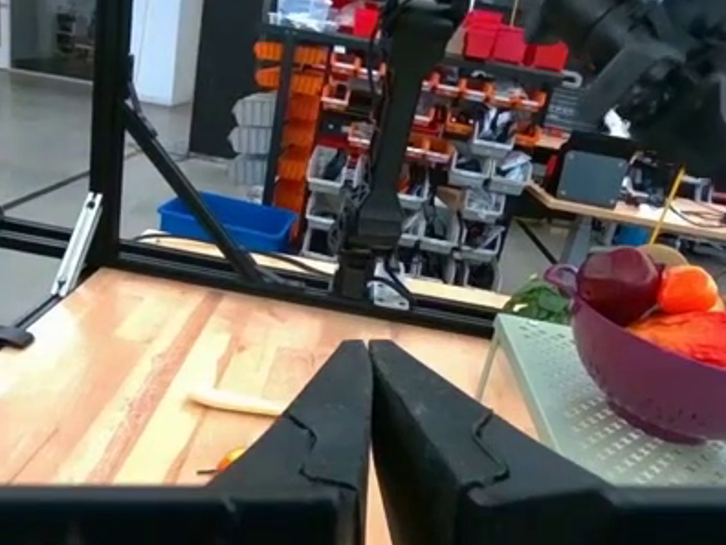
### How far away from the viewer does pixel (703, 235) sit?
Approximately 234.2 cm

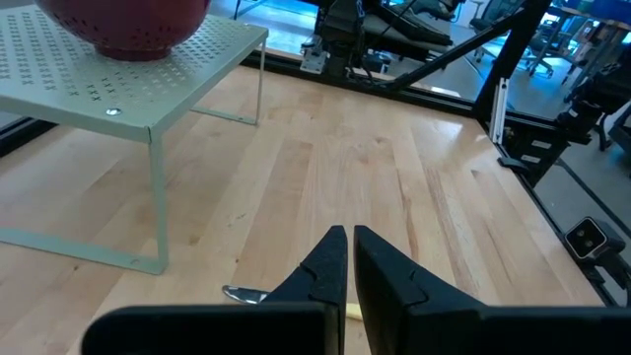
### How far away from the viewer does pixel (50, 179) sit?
Approximately 35.4 cm

